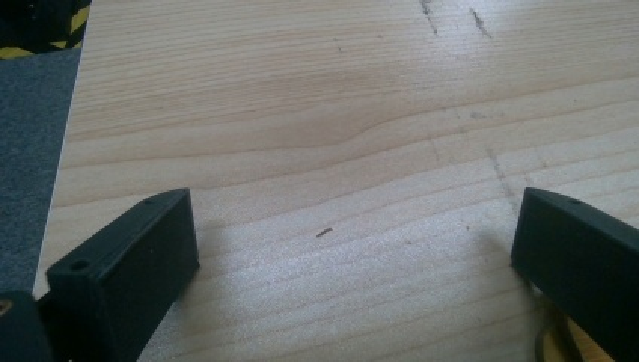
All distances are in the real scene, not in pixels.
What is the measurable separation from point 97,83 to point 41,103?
3.678ft

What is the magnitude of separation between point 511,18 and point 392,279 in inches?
5.06

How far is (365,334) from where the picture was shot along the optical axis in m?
0.088

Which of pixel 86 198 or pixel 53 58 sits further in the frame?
pixel 53 58

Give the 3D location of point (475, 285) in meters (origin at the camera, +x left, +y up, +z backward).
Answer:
(-0.045, -0.030, -0.094)

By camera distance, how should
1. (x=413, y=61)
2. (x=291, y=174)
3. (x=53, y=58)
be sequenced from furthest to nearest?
(x=53, y=58) → (x=413, y=61) → (x=291, y=174)

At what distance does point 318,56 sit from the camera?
5.29 inches

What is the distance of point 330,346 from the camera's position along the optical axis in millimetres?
87

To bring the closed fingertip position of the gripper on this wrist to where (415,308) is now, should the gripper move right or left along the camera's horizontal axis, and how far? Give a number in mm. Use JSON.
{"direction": "right", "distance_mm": 17}

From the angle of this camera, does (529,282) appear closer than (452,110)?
Yes

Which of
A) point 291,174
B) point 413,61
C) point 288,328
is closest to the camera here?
point 288,328

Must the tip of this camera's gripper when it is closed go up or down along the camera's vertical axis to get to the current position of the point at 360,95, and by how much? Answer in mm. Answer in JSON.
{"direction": "up", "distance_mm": 40}

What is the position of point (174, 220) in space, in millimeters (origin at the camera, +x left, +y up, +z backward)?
(34, -9, -75)

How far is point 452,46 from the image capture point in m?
0.136

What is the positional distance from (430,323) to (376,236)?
2.8cm

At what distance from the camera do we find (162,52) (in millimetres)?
136

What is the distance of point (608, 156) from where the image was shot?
11.2 centimetres

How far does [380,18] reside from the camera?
144 mm

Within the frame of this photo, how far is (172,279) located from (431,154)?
0.088 m

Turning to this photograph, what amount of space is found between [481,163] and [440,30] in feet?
0.216

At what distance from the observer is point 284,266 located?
0.318 feet

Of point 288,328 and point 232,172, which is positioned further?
point 232,172

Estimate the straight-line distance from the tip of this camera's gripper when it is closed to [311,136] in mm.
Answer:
27

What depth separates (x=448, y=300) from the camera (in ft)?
0.302

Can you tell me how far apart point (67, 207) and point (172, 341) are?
5.8 centimetres

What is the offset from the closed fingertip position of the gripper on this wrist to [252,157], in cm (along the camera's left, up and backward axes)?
(3.3, 1.5, 0.0)

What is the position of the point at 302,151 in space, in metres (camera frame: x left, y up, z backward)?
(0.006, 0.010, -0.114)
